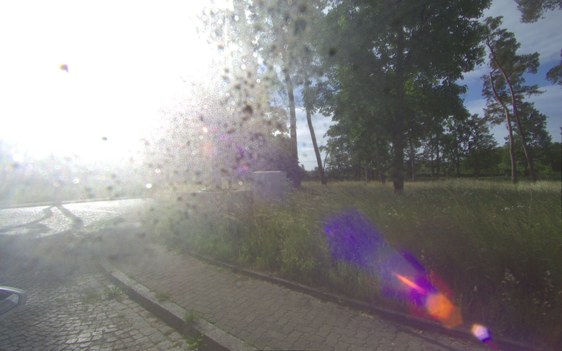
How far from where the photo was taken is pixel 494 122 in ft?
152

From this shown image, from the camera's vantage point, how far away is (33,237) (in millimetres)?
7989

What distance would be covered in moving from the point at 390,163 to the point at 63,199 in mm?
24052

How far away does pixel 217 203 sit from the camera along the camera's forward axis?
21.5ft

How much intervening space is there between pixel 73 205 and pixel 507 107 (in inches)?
2035

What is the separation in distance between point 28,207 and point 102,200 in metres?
5.85

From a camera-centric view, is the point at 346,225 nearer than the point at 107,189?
Yes

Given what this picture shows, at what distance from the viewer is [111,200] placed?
22.8m

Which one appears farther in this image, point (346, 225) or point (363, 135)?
point (363, 135)

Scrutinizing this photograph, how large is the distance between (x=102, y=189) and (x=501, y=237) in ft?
94.9

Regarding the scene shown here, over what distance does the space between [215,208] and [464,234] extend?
15.4ft

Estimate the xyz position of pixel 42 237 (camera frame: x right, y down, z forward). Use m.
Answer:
(-6.58, 1.49, 7.90)

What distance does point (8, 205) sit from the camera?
18400 mm

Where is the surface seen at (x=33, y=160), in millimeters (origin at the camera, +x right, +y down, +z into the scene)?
(-49858, -3893, 57908)

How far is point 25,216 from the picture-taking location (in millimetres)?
12865

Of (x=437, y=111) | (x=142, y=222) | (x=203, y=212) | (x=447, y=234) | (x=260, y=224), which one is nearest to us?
(x=447, y=234)

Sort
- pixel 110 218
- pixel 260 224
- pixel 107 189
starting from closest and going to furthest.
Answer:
1. pixel 260 224
2. pixel 110 218
3. pixel 107 189

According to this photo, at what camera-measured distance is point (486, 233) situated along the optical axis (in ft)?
10.3

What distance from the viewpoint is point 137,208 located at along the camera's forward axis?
16139 millimetres

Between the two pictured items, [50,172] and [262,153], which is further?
[50,172]

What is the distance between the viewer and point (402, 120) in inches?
661

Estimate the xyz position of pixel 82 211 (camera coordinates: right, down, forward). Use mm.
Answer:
(-10075, 1485, 14567)

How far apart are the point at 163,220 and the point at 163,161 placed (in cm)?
4236
